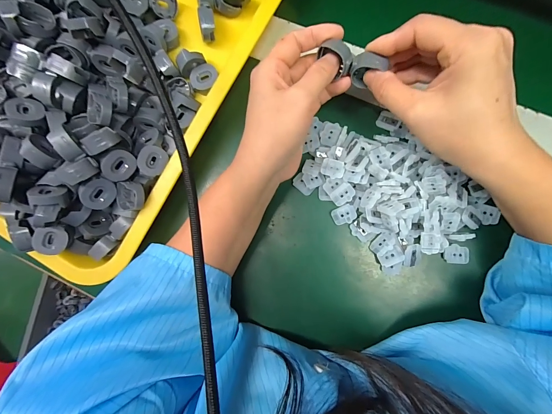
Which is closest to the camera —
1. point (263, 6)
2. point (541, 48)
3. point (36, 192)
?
point (36, 192)

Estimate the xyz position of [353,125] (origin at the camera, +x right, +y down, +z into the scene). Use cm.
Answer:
(7.7, -8.0, 26.6)

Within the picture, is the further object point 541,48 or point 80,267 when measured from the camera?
point 541,48

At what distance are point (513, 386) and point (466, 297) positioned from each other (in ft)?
0.25

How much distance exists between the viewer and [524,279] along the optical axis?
0.21 meters

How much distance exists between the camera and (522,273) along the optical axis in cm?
21.2

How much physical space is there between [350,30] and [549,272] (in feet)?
1.09

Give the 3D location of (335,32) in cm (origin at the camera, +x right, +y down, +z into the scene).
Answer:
(4.6, -13.5, 20.8)

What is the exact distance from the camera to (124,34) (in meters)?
0.25

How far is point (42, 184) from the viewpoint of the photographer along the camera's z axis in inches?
8.68

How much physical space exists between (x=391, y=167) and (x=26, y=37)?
33.8cm

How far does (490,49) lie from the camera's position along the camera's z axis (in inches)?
6.10

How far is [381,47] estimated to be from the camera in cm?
19.5

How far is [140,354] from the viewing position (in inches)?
7.51

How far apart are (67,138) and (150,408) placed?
19.9cm

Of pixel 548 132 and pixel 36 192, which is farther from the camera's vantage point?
pixel 548 132

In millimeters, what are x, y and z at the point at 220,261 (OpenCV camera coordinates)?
(-44, 43, 216)

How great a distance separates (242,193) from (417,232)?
0.545ft

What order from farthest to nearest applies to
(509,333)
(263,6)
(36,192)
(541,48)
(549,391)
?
(541,48), (263,6), (36,192), (509,333), (549,391)

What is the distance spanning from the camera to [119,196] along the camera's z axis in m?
0.25

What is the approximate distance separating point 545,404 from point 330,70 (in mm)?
264

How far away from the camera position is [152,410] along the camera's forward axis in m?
0.17
